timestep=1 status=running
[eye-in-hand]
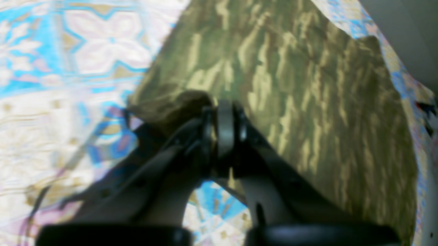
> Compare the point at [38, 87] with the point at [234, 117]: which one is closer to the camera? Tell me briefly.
Going with the point at [234, 117].
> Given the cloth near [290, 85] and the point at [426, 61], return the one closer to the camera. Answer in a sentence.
The cloth near [290, 85] is closer to the camera.
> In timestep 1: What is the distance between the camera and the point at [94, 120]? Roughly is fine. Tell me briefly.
Maybe 17 cm.
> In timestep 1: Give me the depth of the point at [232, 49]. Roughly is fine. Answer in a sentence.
It's about 27 cm away.
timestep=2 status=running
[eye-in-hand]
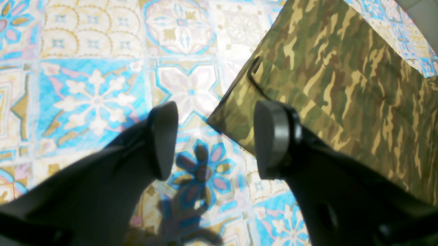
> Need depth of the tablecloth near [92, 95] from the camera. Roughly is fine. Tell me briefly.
Approximately 17 cm.
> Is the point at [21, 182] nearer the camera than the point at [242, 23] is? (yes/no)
Yes.
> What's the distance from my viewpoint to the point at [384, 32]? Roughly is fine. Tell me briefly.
40 cm from the camera.
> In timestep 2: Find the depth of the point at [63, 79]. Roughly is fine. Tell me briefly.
About 17 cm from the camera.
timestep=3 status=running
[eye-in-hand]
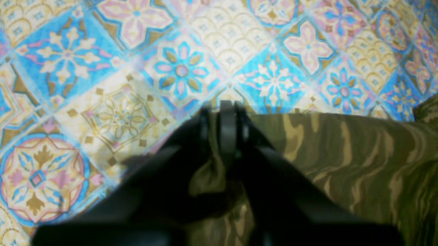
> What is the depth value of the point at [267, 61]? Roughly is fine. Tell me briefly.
26 cm, roughly.
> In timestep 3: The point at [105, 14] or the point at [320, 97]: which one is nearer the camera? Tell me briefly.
The point at [105, 14].
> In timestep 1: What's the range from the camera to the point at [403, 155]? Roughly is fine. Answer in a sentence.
It's about 53 cm away.
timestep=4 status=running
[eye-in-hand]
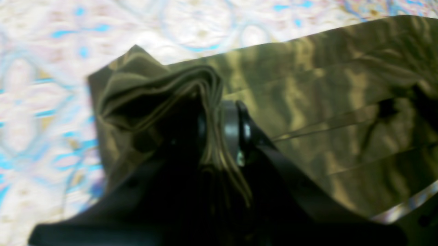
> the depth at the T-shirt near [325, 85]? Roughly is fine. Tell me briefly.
23 cm from the camera.
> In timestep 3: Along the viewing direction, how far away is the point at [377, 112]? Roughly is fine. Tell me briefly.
29 cm, roughly.
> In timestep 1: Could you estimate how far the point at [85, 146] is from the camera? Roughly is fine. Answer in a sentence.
The depth is 16 cm.
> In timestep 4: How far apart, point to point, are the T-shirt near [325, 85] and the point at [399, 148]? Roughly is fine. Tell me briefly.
approx 12 cm
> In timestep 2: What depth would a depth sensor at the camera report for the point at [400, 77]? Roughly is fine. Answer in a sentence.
The camera is 38 cm from the point at [400, 77].
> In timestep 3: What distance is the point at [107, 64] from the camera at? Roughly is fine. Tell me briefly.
21 cm from the camera.
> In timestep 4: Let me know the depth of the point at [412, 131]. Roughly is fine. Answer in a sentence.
It's roughly 24 cm from the lens.
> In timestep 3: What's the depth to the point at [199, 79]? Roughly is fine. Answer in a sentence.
The camera is 23 cm from the point at [199, 79].
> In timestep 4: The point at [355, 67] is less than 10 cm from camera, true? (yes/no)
No.
